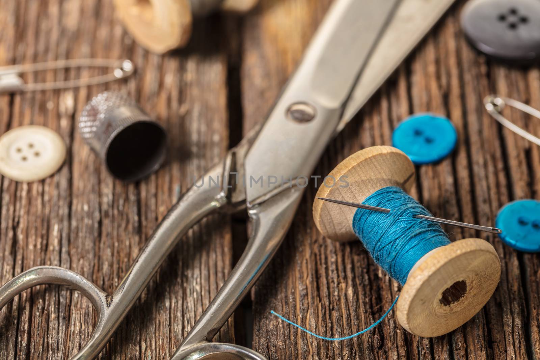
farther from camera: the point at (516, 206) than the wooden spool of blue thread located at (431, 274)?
Yes
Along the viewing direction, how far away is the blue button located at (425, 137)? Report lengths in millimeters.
187 millimeters
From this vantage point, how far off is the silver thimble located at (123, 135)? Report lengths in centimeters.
18.3 centimeters
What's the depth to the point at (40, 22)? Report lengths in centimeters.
21.4 centimeters
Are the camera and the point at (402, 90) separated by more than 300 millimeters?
No
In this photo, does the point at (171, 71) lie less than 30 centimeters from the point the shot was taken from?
Yes
